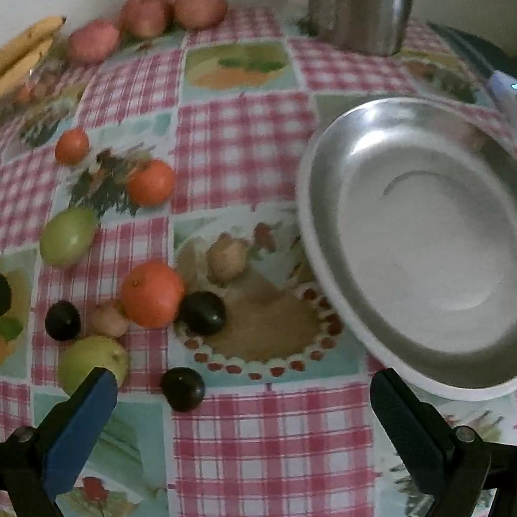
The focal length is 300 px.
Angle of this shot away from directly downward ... 21°
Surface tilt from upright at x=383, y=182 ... 87°
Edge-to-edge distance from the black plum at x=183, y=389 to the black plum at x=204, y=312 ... 0.8 inches
